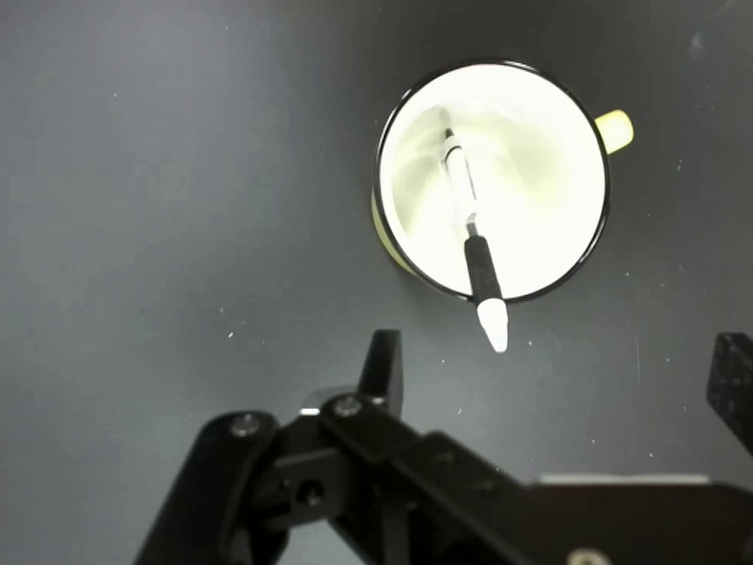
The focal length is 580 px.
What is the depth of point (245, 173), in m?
0.287
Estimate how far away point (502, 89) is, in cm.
22.5
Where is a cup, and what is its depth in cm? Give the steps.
Location: (537, 143)
Edges: (456, 295), (529, 66)
Span in the image = √((529 - 456)² + (295 - 66)²) = 240 px
Real span ≈ 9.4 cm
Depth = focal length × real span / span in the image = 580 × 9.4 / 240 = 22.7 cm
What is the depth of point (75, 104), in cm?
27.0
